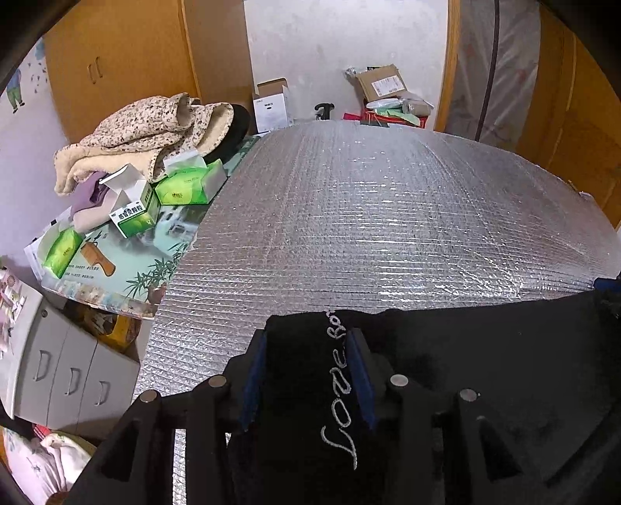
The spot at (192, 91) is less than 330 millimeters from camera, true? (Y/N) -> N
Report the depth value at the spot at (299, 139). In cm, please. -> 29.9 centimeters
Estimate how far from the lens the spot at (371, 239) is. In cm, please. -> 17.6 centimeters
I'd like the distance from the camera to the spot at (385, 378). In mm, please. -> 77 millimeters
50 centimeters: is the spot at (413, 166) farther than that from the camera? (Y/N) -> N
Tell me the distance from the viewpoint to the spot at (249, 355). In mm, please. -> 92 millimeters
